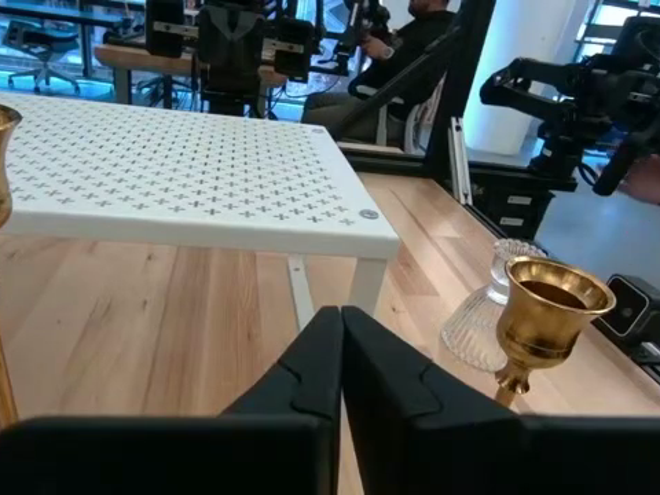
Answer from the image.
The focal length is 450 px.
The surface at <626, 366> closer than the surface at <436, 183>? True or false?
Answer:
True.
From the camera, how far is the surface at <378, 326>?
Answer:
0.09 meters.
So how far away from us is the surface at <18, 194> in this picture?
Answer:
0.20 meters.
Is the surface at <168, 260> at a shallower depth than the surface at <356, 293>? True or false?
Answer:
False.
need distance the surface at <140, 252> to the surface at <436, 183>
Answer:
0.55 meters.
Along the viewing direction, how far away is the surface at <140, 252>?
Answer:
0.44 meters.
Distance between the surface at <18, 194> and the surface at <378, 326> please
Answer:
0.19 meters.
